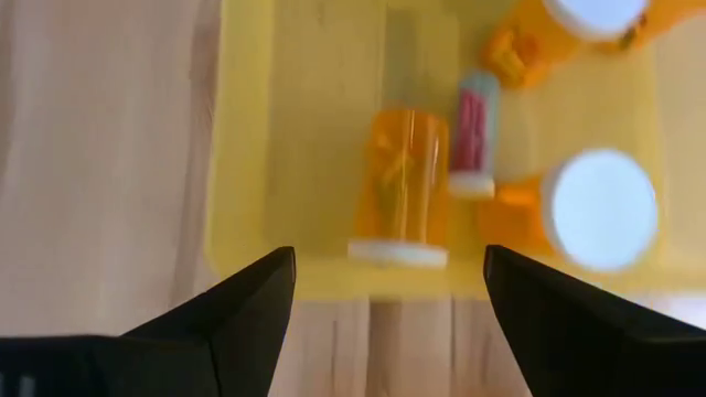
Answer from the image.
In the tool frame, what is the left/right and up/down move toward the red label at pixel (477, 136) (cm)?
Right by 4.7 centimetres; up by 2.3 centimetres.
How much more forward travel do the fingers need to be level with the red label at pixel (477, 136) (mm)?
79 millimetres.
